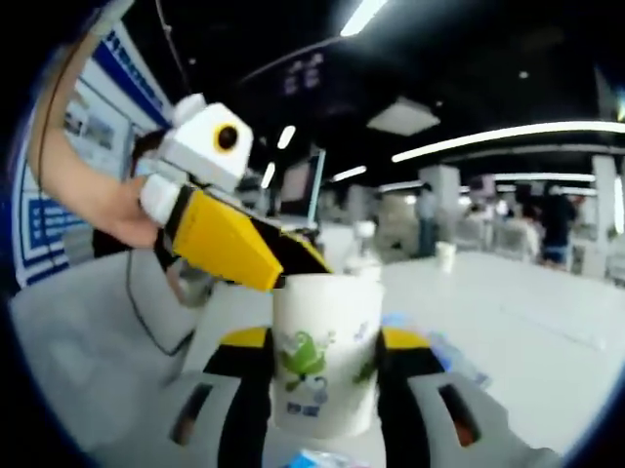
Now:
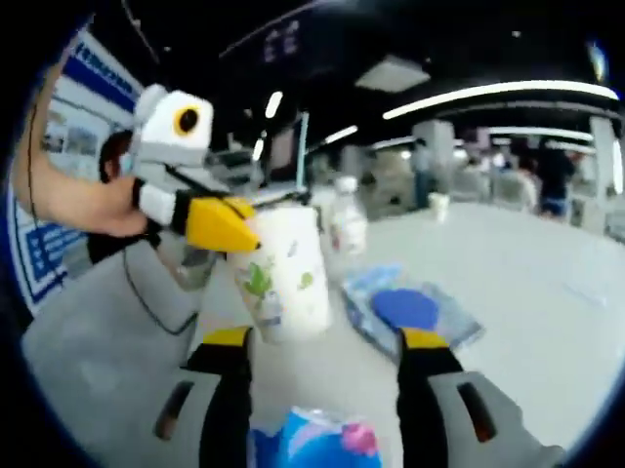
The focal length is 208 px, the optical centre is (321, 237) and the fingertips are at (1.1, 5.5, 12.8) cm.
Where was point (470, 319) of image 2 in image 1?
[476, 369]
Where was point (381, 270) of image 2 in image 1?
[390, 316]
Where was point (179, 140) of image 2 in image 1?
[216, 156]
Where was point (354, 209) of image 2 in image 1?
[371, 253]
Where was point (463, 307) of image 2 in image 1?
[470, 359]
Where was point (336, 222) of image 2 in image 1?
[351, 264]
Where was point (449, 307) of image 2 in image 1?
[456, 358]
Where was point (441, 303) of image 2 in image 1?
[448, 354]
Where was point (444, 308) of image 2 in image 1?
[452, 359]
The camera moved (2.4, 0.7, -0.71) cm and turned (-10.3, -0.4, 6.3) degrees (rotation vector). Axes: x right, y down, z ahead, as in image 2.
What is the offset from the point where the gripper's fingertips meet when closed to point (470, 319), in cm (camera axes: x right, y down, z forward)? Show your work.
Match in image 1: (476, 369)
Lens distortion: too large to triangulate
Depth by eye: about 19.0 cm
Right of the camera: about 18.0 cm
Down from the camera: about 9.9 cm
From the fingertips = (right, down, depth) - fingertips = (18.0, 9.9, 19.0) - (1.1, 5.5, 12.8) = (16.9, 4.4, 6.2) cm
Between the fingers? no
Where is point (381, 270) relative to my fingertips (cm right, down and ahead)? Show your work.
Match in image 1: (390, 316)
Lens distortion: too large to triangulate
Depth by eye: about 32.9 cm
Right of the camera: about 9.8 cm
Down from the camera: about 5.4 cm
From the fingertips = (right, down, depth) - fingertips = (9.8, 5.4, 32.9) - (1.1, 5.5, 12.8) = (8.7, -0.1, 20.1) cm
Between the fingers? no
